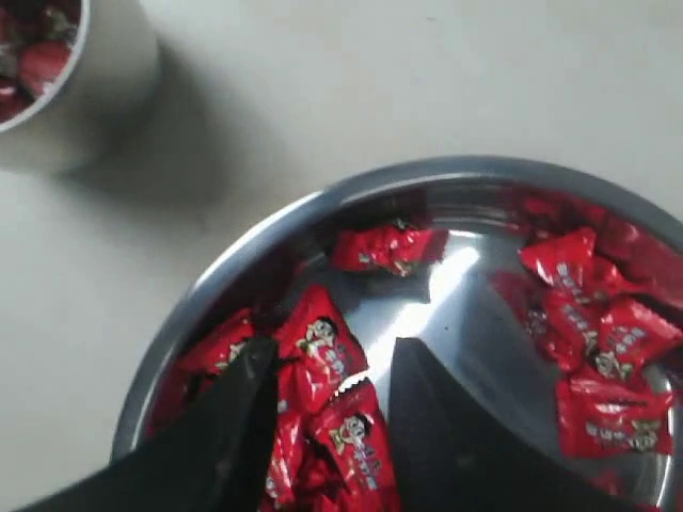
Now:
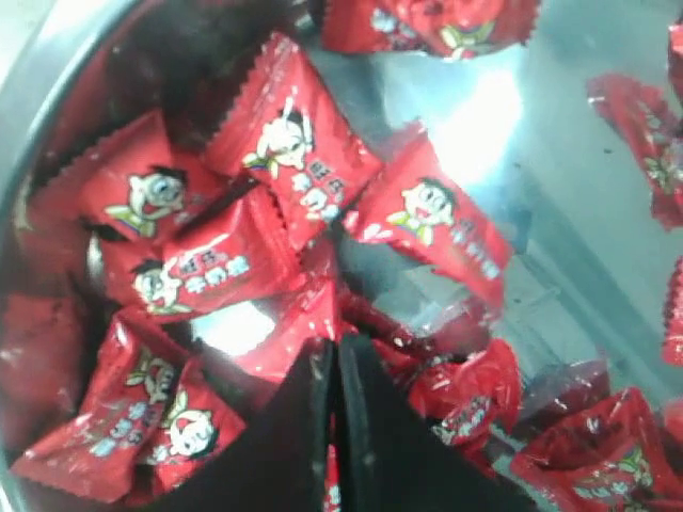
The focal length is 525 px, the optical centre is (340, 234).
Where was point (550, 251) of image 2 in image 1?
[476, 383]
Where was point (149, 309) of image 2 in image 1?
hidden
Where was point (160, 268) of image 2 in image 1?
hidden
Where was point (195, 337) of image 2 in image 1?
hidden
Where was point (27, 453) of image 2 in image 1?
out of view
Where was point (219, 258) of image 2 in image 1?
hidden
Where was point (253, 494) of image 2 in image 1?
on the gripper
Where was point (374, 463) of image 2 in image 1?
on the gripper
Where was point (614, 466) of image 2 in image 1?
out of view
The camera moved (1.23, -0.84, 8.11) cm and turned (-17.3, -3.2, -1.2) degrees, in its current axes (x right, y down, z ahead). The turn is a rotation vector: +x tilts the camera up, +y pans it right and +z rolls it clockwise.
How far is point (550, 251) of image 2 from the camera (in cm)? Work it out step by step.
Same point in image 1: (476, 383)
Lens distortion: small
Without the rotation = (476, 383) rotated by (17.3, 3.2, 1.2) degrees = (501, 225)
Parallax in x = 501 - 550 = -49 px
Pixels from centre = 501 - 340 = 161 px
Depth = (focal length * move right - pixels from centre * move ahead) / parallax = (525 * 1.23 - 161 * 8.11) / (-49) = (645.75 - 1305.71) / (-49) = -659.96 / (-49) = 13.5 cm
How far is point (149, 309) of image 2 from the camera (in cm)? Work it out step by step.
Same point in image 1: hidden, so can't triangulate
Estimated depth ~ 11.9 cm
